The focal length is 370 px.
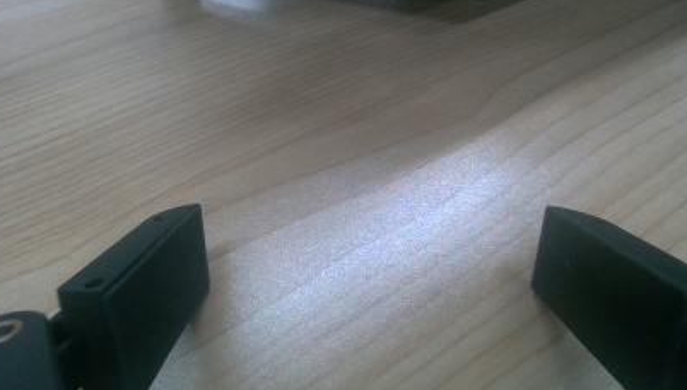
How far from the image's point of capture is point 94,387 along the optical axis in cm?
6.3

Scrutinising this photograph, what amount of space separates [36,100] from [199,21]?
0.087 meters

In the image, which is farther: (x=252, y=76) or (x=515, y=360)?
(x=252, y=76)

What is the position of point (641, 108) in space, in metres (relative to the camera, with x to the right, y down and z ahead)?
(0.133, -0.038, 0.166)

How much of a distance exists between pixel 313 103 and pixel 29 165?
122mm

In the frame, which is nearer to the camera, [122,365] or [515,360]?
[122,365]

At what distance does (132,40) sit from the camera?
0.632 ft

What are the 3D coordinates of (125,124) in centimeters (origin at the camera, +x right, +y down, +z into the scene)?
(-9.7, -3.1, 16.3)

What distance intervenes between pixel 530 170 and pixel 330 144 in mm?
81

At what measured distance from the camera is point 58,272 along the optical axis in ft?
0.417

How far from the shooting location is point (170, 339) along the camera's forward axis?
7.9 centimetres

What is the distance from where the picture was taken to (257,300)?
0.123m

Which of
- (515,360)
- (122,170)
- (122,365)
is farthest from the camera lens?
(122,170)

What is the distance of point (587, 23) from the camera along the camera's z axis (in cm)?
19.7

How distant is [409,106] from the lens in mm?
167

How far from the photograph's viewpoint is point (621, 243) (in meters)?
0.075

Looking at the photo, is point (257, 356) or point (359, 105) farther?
point (359, 105)

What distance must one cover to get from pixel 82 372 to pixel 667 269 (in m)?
0.102

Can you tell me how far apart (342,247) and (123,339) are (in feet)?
0.260

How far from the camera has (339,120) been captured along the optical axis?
16.3cm

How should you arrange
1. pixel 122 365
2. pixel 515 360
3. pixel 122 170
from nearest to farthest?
pixel 122 365 < pixel 515 360 < pixel 122 170

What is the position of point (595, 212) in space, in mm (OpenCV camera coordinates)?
(94, 7, 139)

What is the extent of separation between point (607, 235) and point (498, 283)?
53 millimetres
